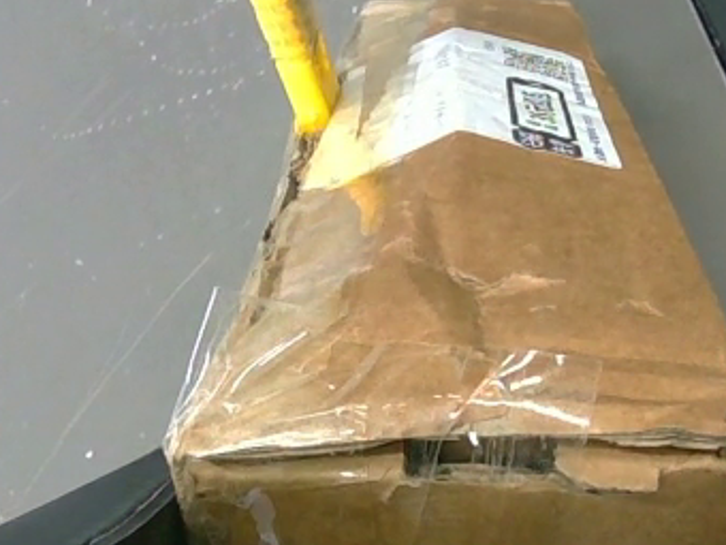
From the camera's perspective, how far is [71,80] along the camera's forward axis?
1.791 feet

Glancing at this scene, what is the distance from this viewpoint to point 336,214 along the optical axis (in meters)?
0.136

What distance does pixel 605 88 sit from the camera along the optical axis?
191 mm

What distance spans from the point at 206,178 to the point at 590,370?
1.243 ft

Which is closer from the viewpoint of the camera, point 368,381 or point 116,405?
point 368,381

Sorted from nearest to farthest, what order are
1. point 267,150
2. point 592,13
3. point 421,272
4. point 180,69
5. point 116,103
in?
point 421,272, point 592,13, point 267,150, point 180,69, point 116,103

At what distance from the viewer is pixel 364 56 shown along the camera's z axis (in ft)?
0.714

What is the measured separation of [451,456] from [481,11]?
0.166m

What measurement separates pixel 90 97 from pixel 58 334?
0.477 ft

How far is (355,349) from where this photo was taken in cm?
10.2

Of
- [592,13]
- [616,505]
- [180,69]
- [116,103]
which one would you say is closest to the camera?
[616,505]

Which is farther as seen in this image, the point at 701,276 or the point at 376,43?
the point at 376,43

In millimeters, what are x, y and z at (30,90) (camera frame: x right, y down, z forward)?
(-214, -118, 578)

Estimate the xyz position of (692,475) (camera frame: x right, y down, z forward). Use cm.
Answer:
(3.7, 2.3, 8.9)

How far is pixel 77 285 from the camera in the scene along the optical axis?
1.722 ft

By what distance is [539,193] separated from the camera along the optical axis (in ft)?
0.440

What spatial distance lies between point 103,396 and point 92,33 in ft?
0.720

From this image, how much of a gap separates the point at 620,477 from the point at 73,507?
0.201 feet

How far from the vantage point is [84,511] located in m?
0.095

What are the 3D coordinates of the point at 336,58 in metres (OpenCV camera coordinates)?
(-0.011, -0.099, 0.397)

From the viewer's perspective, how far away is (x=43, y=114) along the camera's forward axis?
1.856 ft

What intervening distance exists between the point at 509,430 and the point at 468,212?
0.145 ft

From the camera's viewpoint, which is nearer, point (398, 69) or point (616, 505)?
point (616, 505)
